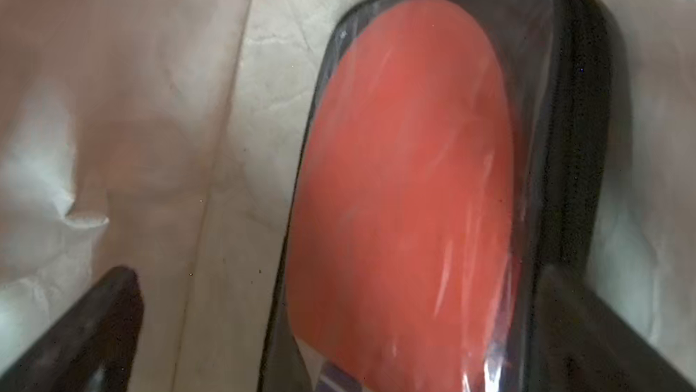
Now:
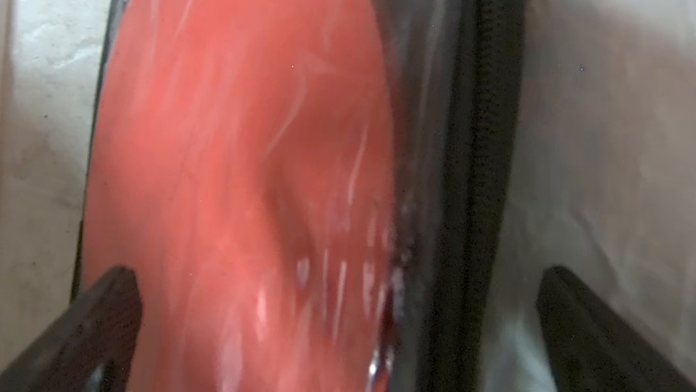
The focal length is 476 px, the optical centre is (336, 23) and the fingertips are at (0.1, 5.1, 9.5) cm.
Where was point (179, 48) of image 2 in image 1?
[369, 104]
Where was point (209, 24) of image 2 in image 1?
[391, 89]
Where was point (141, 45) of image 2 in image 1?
[341, 101]
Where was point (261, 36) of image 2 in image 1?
[427, 97]
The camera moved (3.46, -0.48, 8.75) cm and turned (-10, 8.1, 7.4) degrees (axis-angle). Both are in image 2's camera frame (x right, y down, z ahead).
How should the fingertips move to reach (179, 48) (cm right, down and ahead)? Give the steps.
Same point in image 1: (369, 104)
Lens distortion: small
Corrected for the turn = (369, 104) rotated by (10, -8.1, -7.4) degrees = (306, 20)
Shift in x = 306 - 179 = 127 px
Pixels from centre = 306 - 336 = -30 px
Depth = (focal length × move right - pixels from centre × move ahead) / shift = (476 × 3.46 - (-30) × 8.75) / 127 = (1646.96 - (-262.5)) / 127 = 1909.46 / 127 = 15.0 cm
Right of the camera = (x - centre x) × depth / focal length = (179 - 336) × 15.0 / 476 = -4.9 cm
Down from the camera = (y - centre y) × depth / focal length = (48 - 23) × 15.0 / 476 = 0.8 cm
From the fingertips = (right, down, depth) - fingertips = (-4.9, 0.8, 15.0) - (0.1, 5.1, 9.5) = (-5.0, -4.3, 5.5) cm
Between the fingers? no
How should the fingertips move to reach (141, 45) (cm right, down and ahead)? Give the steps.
Same point in image 1: (341, 101)
Lens distortion: small
Corrected for the turn = (341, 101) rotated by (10, -8.1, -7.4) degrees = (278, 21)
Shift in x = 278 - 141 = 137 px
Pixels from centre = 278 - 336 = -58 px
Depth = (focal length × move right - pixels from centre × move ahead) / shift = (476 × 3.46 - (-58) × 8.75) / 137 = (1646.96 - (-507.5)) / 137 = 2154.46 / 137 = 15.7 cm
Right of the camera = (x - centre x) × depth / focal length = (141 - 336) × 15.7 / 476 = -6.4 cm
Down from the camera = (y - centre y) × depth / focal length = (45 - 23) × 15.7 / 476 = 0.7 cm
From the fingertips = (right, down, depth) - fingertips = (-6.4, 0.7, 15.7) - (0.1, 5.1, 9.5) = (-6.5, -4.4, 6.2) cm
Between the fingers? no
